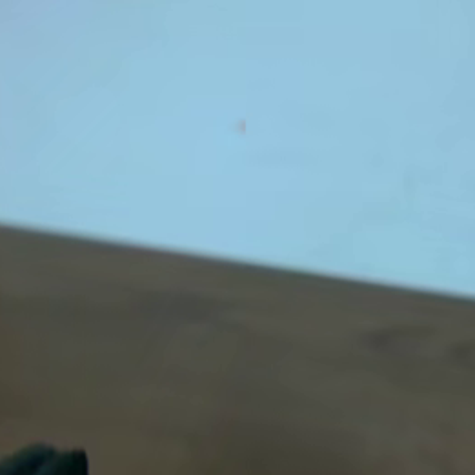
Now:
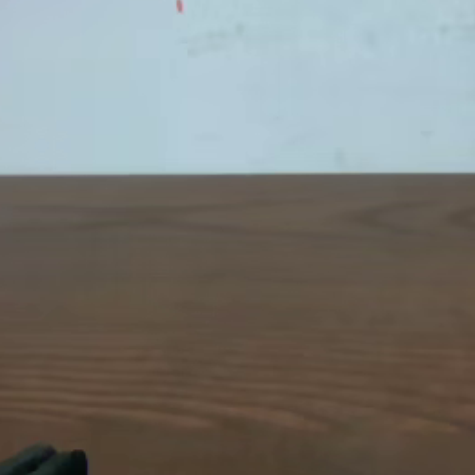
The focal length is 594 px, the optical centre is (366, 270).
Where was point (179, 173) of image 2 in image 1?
[220, 256]
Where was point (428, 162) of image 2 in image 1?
[443, 282]
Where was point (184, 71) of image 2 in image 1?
[239, 178]
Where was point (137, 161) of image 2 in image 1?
[184, 240]
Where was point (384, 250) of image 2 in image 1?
[394, 381]
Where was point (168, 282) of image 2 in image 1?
[208, 392]
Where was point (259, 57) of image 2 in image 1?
[307, 177]
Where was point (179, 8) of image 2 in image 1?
[243, 127]
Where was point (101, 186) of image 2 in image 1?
[150, 262]
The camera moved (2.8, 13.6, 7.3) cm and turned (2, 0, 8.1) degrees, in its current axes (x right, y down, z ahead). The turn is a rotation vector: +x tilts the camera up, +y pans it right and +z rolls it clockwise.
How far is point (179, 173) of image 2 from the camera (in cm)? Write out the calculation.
Match in image 1: (220, 256)
Lens distortion: small
Without the rotation = (220, 256) rotated by (-2, 0, -8.1) degrees = (221, 297)
Shift in y = 297 - 173 = 124 px
Pixels from centre = 297 - 270 = 27 px
Depth = (focal length · move down - pixels from centre · move ahead) / shift = (594 · 13.6 - 27 · 7.3) / 124 = (8078.4 - 197.1) / 124 = 7881.3 / 124 = 63.6 cm
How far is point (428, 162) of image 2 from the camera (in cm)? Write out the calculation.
Match in image 1: (443, 282)
Lens distortion: small
Without the rotation = (443, 282) rotated by (-2, 0, -8.1) degrees = (445, 292)
Shift in y = 292 - 162 = 130 px
Pixels from centre = 292 - 270 = 22 px
Depth = (focal length · move down - pixels from centre · move ahead) / shift = (594 · 13.6 - 22 · 7.3) / 130 = (8078.4 - 160.6) / 130 = 7917.8 / 130 = 60.9 cm
